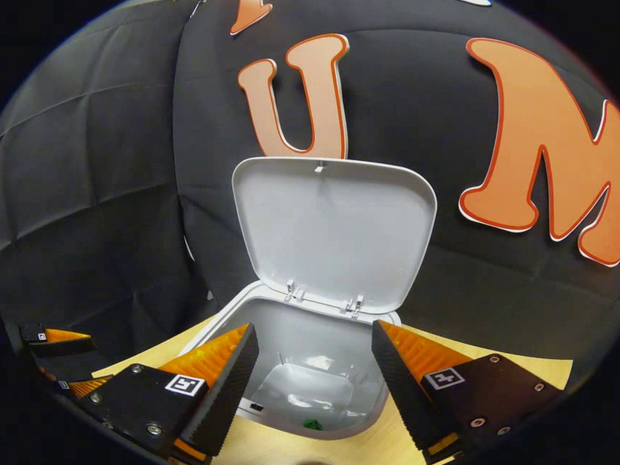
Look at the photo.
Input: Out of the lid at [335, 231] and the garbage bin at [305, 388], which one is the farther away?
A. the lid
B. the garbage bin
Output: B
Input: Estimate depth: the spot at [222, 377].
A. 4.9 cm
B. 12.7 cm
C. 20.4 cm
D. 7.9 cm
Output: D
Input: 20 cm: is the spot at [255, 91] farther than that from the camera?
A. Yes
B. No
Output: A
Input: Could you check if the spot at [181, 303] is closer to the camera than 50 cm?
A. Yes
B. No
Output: B
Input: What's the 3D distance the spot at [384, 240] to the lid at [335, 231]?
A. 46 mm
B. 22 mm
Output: A
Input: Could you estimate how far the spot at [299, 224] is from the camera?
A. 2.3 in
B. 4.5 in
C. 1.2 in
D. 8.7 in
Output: D
